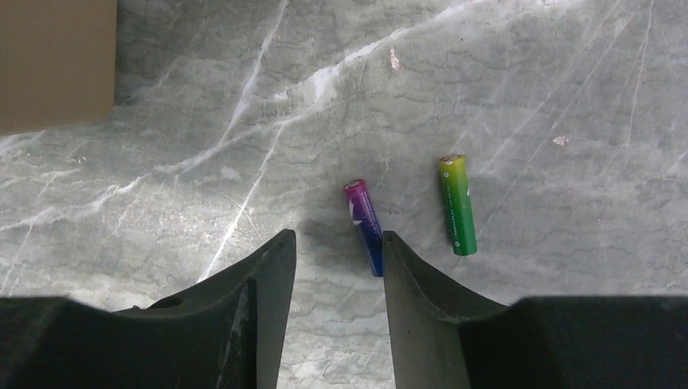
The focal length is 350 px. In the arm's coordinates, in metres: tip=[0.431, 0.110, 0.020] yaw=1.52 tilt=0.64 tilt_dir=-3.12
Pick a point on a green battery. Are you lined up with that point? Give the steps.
Green battery: pixel (452, 162)
Spot straight below the gripper: (339, 228)
Gap right in the image ~ 0.047 m
Gap up in the image ~ 0.032 m
Image right, in the arm's axes = (cos(yaw), sin(yaw)) = (cos(1.52), sin(1.52)) = (0.051, 0.999)
Image up, in the arm's axes = (-sin(yaw), cos(yaw)) = (-0.999, 0.051)
Move = gap right * image right + gap up * image up = 0.047 * (0.051, 0.999) + 0.032 * (-0.999, 0.051) = (-0.030, 0.049) m
New position = tip + move = (0.431, 0.110) + (-0.030, 0.049) = (0.401, 0.159) m
Length of the move = sqrt((-0.030)**2 + 0.049**2) = 0.057 m
Lined up (within 0.02 m)? 0.057 >= 0.02, so no
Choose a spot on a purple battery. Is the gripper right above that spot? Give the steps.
Purple battery: pixel (364, 218)
Spot straight below the gripper: (339, 228)
Gap right in the image ~ 0.012 m
Gap up in the image ~ 0.008 m
Image right, in the arm's axes = (cos(yaw), sin(yaw)) = (cos(1.52), sin(1.52)) = (0.051, 0.999)
Image up, in the arm's axes = (-sin(yaw), cos(yaw)) = (-0.999, 0.051)
Move = gap right * image right + gap up * image up = 0.012 * (0.051, 0.999) + 0.008 * (-0.999, 0.051) = (-0.007, 0.012) m
New position = tip + move = (0.431, 0.110) + (-0.007, 0.012) = (0.424, 0.122) m
Length of the move = sqrt((-0.007)**2 + 0.012**2) = 0.014 m
Lined up (within 0.02 m)? 0.014 < 0.02, so yes
